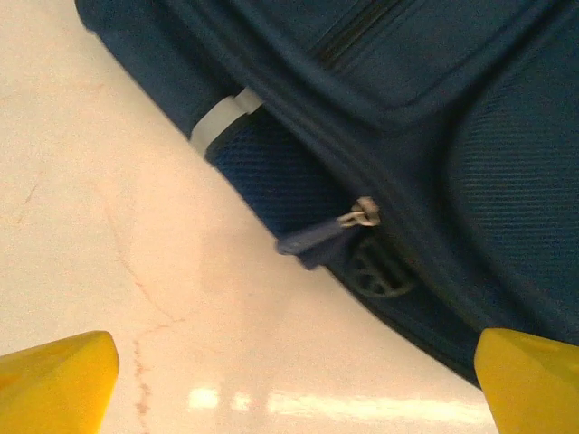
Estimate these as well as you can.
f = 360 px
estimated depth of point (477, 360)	9.4 centimetres
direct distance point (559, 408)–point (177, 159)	19.3 centimetres
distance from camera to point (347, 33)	14.6 centimetres
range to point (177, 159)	20.5 centimetres
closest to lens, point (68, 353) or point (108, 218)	point (68, 353)
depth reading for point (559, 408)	6.6 centimetres
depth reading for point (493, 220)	14.1 centimetres
